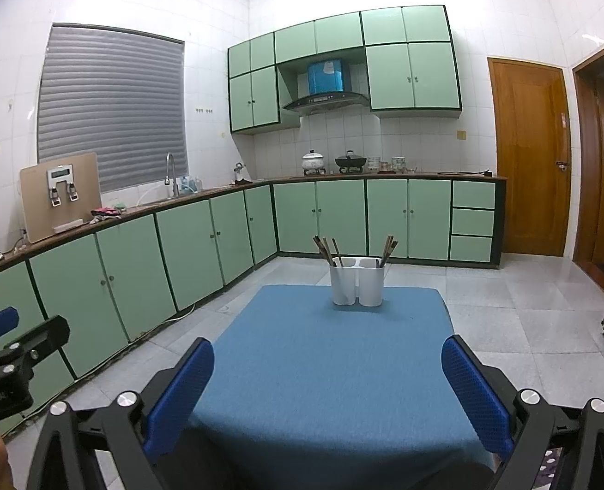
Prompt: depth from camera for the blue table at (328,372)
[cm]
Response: 53.7 cm

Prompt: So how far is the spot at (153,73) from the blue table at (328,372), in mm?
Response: 2651 mm

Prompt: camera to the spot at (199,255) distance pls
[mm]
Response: 1975 mm

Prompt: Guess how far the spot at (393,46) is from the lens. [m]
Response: 1.948 m

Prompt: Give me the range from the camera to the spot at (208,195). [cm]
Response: 203.8 cm

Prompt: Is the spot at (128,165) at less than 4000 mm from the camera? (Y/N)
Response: Y

